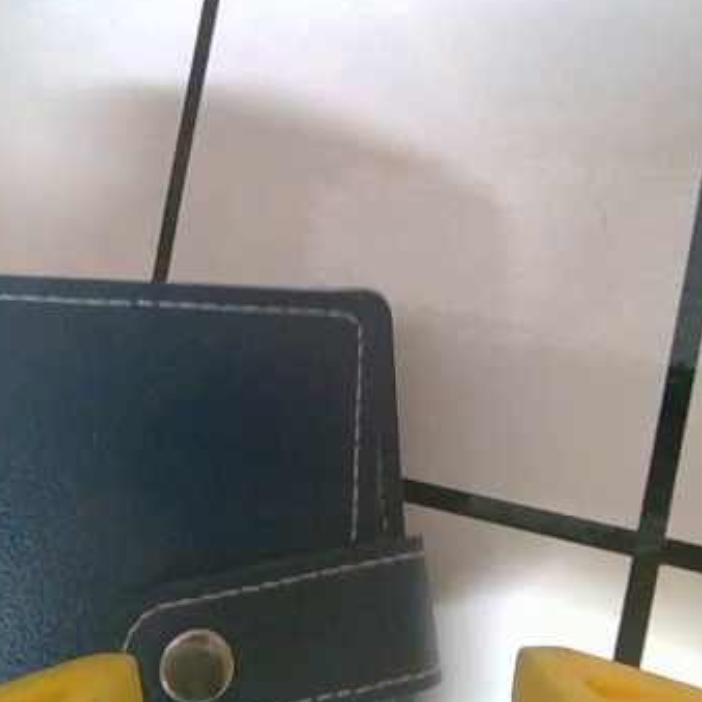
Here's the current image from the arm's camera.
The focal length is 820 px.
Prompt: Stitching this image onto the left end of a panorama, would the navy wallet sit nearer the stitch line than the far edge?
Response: no

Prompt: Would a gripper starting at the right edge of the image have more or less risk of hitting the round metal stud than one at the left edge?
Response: less

